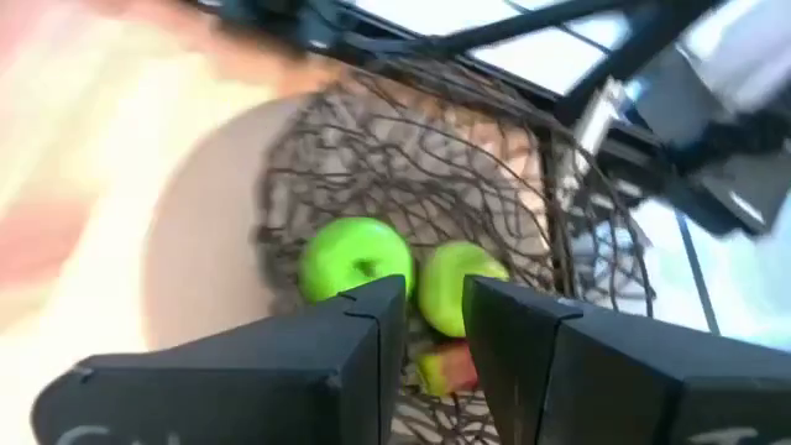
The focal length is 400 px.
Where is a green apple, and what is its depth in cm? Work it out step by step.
Location: (460, 258)
Edge pixels: (428, 321), (482, 249)
Size in the image = sqrt((482 - 428)^2 + (321 - 249)^2) = 90 px
Actual size ≈ 7.1 cm
Depth = focal length * actual size / size in the image = 400 * 7.1 / 90 = 31.6 cm
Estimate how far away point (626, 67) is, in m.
0.44
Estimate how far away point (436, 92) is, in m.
0.47
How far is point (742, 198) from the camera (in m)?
1.11
